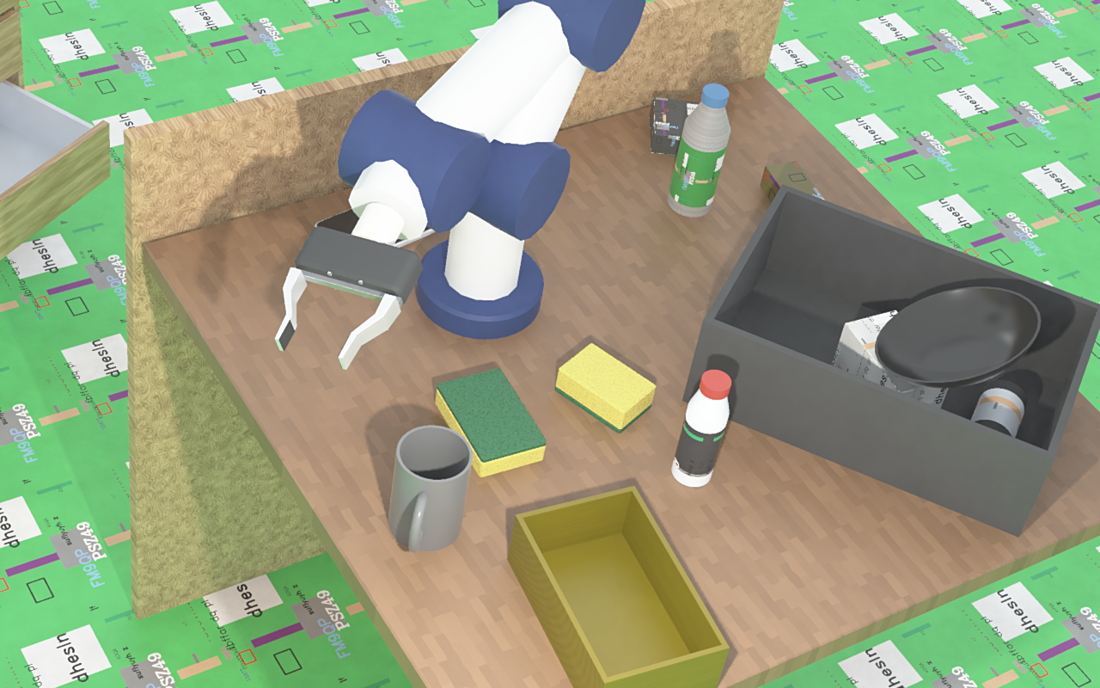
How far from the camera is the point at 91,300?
10.180ft

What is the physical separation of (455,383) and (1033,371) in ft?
2.19

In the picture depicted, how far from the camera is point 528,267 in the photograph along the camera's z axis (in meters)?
2.22

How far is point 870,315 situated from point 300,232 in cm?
65.7

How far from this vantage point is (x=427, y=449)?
1.95 meters

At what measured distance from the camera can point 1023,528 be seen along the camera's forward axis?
2081 mm

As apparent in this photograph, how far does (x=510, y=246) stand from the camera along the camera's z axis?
2123 mm

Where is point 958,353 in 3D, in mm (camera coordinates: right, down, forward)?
(434, 10, 2114)

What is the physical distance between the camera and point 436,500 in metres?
1.90

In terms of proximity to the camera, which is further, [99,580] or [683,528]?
[99,580]

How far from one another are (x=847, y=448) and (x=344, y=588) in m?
0.93

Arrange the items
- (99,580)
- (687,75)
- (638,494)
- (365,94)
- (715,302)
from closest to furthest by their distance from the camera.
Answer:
1. (638,494)
2. (715,302)
3. (365,94)
4. (687,75)
5. (99,580)

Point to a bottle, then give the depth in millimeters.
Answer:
(700, 154), 2304 millimeters

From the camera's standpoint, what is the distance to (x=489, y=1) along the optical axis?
3.83m

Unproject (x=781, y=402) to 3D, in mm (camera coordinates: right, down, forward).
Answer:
(243, 61, 2090)

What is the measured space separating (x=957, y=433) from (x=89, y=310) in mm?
1559

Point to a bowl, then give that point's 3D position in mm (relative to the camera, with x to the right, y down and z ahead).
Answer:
(958, 336), at (439, -8, 2141)

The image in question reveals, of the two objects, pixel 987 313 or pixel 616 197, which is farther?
pixel 616 197

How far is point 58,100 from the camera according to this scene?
11.283 feet
